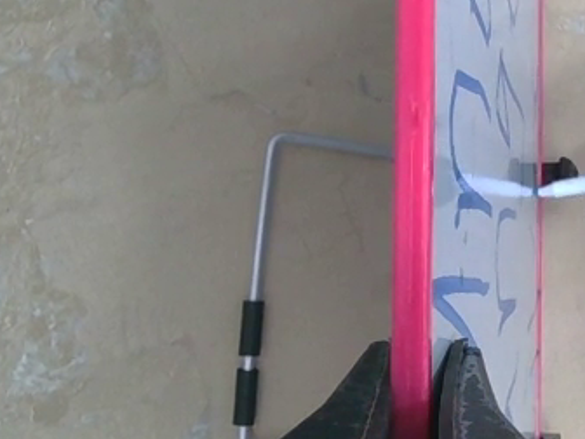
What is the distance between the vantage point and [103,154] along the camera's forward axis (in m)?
0.360

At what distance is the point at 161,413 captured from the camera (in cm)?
36.2

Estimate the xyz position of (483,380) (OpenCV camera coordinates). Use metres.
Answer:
(0.030, 0.026, 0.116)

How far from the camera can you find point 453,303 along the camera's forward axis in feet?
0.438

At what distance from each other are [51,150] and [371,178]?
0.483ft

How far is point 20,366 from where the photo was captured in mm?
349

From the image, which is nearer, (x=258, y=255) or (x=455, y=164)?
(x=455, y=164)

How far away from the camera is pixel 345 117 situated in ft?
1.271

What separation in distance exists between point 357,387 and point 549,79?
13.79 inches

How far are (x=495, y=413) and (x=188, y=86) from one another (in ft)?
0.963

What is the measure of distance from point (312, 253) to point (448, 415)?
11.09 inches

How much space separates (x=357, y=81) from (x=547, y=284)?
158 mm

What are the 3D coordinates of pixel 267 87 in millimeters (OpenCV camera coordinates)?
(-10, -64, 378)

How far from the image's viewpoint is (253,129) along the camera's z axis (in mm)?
376

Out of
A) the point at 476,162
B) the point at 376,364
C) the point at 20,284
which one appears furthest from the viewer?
the point at 20,284

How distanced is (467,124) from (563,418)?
0.322 m

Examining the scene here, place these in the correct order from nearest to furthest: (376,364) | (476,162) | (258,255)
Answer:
(376,364), (476,162), (258,255)

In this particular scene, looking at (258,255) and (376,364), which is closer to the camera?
(376,364)

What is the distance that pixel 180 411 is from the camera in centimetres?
36.4

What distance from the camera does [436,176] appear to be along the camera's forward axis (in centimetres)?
12.1

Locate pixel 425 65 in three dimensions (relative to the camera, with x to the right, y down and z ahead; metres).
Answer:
(0.021, -0.025, 0.118)

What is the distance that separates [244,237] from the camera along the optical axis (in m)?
0.374
